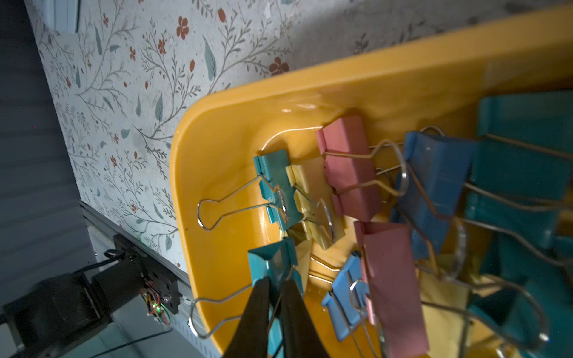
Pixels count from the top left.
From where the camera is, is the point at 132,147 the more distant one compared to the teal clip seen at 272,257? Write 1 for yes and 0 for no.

1

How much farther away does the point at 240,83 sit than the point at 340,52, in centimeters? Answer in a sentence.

The front-to-back separation from the point at 340,52 back to the point at 240,83 is 4.1 cm.

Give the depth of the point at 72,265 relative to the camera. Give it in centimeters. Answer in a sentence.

Looking through the camera, the point at 72,265 is about 51.9 cm away.

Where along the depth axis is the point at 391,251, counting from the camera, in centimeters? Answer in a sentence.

Looking through the camera, the point at 391,251 is about 8.8 cm away.

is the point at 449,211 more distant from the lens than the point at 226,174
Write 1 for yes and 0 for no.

0

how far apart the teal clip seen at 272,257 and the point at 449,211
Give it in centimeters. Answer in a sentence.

The direct distance between the teal clip seen at 272,257 and the point at 449,211 works out to 7.8 cm.

